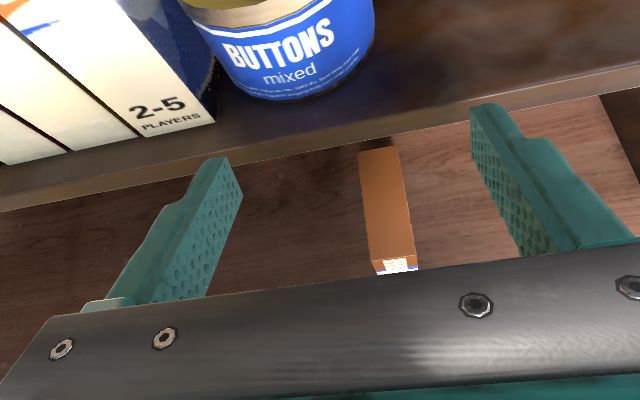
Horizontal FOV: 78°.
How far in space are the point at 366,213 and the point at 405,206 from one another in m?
0.04

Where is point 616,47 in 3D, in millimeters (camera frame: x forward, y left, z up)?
(198, -149, 77)

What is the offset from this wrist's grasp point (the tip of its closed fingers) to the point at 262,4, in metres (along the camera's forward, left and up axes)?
(0.021, 0.035, 0.068)

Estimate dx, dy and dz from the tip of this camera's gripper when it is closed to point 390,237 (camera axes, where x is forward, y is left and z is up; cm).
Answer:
(28.5, -6.8, -5.9)

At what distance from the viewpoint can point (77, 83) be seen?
21.0cm

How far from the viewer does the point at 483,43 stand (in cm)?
21.9

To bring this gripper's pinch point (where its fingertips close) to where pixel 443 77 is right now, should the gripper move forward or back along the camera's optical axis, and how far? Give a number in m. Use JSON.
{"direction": "forward", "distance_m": 0.065}

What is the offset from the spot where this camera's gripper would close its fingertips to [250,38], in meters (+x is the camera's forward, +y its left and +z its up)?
(0.039, 0.043, 0.061)

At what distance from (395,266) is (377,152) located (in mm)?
139

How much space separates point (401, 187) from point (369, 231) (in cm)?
6.4

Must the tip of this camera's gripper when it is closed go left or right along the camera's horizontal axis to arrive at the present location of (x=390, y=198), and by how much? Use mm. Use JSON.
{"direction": "right", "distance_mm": 71}

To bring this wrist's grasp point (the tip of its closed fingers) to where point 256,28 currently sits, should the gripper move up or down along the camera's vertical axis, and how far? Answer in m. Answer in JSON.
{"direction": "up", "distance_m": 0.063}

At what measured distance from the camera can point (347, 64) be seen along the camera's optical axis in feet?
0.73

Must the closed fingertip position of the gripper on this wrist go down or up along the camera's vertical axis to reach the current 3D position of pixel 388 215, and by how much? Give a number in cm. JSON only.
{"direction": "down", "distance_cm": 3.5}

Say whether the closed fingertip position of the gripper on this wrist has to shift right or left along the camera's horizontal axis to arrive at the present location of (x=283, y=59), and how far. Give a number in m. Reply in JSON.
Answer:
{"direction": "left", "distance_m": 0.029}

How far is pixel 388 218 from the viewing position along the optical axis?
1.462ft

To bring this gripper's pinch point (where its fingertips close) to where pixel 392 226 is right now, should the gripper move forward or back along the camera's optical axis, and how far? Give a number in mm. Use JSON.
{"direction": "forward", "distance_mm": 289}

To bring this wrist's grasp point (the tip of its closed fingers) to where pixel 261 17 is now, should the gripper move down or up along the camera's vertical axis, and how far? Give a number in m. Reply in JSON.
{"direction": "up", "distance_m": 0.065}

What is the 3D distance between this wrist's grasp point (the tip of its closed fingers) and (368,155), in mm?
339

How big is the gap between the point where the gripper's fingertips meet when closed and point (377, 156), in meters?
0.34
